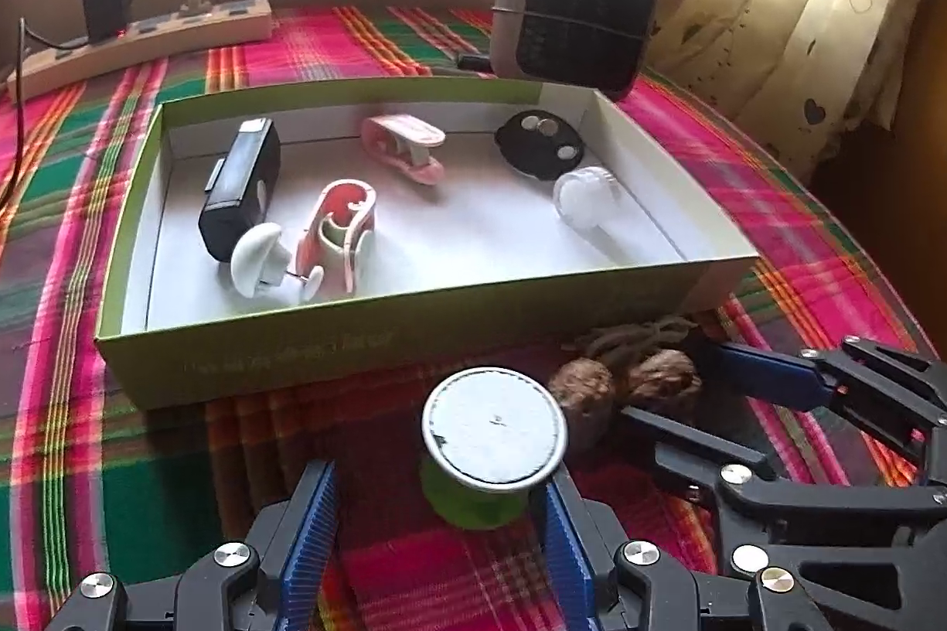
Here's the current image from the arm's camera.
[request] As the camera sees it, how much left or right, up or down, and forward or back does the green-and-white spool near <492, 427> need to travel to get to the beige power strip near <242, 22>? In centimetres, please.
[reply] Left 17.5cm, up 28.9cm and forward 20.5cm
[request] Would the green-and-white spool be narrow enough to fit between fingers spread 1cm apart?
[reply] No
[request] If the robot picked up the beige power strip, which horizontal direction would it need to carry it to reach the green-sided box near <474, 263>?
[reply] Right
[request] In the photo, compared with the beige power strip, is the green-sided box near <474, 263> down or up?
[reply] Down
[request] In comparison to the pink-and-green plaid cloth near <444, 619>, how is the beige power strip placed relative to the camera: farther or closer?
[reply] Farther
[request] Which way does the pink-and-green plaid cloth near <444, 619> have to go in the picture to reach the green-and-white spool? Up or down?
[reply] Up
